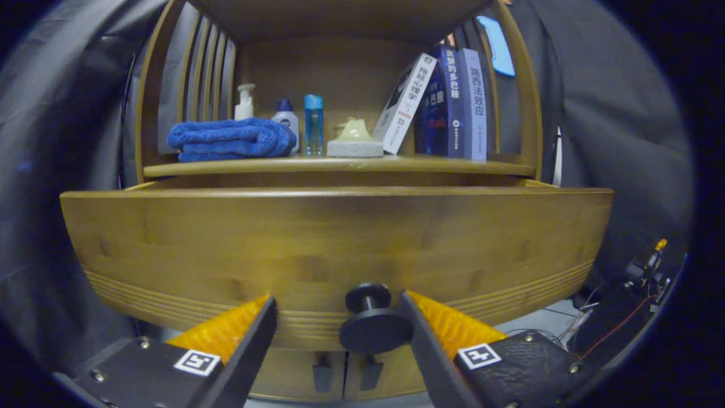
The distance between the camera and the pale soap dish at (354, 140) comes out to 29.6 cm.
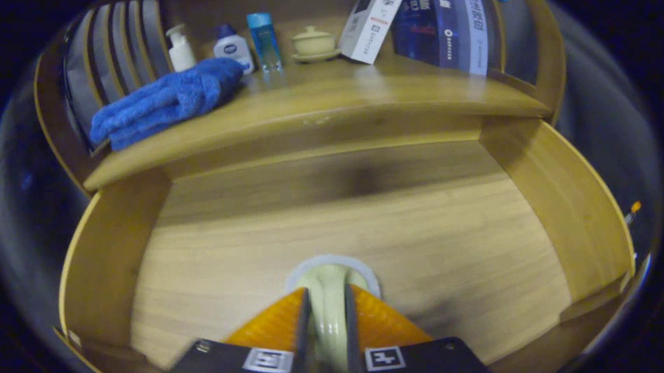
The distance between the camera and the surface at (243, 163) comes out to 31.3 cm.
